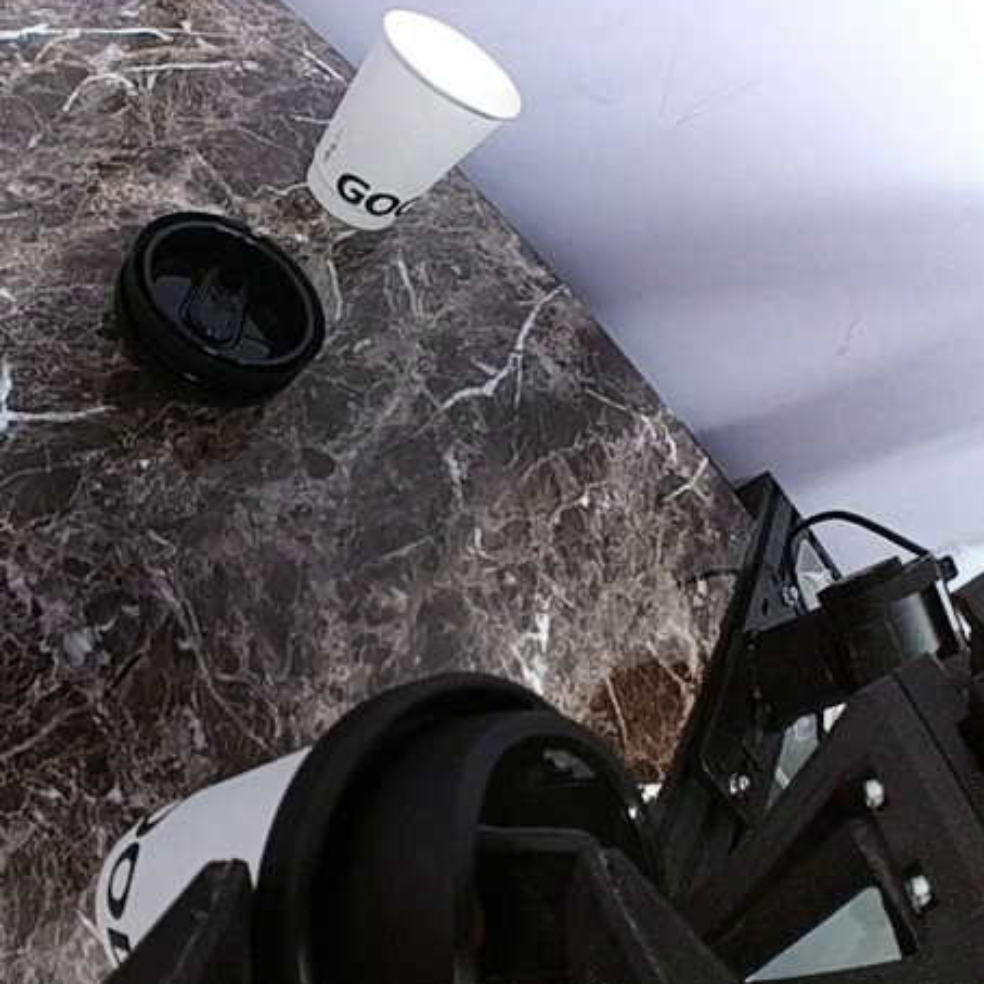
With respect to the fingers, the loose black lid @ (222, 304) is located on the left.
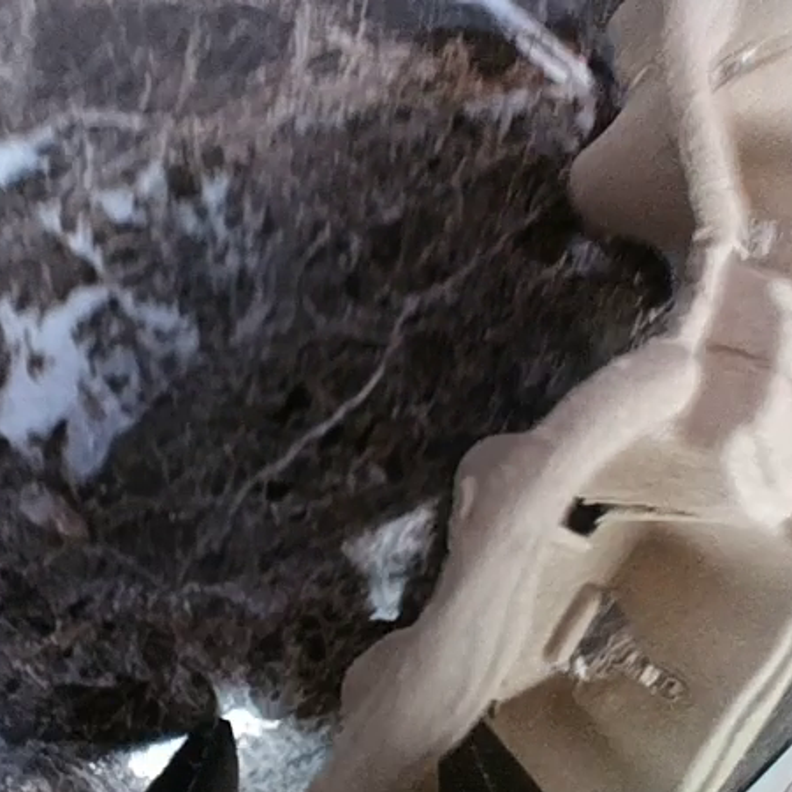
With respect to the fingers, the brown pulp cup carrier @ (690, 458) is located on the right.
